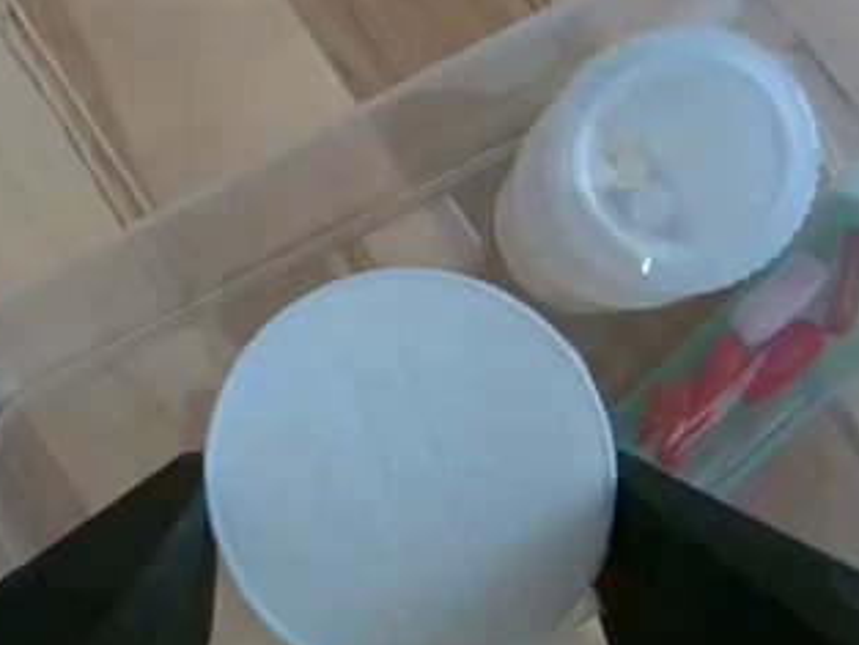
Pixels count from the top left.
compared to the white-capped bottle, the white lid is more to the right in this shot.
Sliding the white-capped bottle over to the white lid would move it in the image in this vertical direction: up.
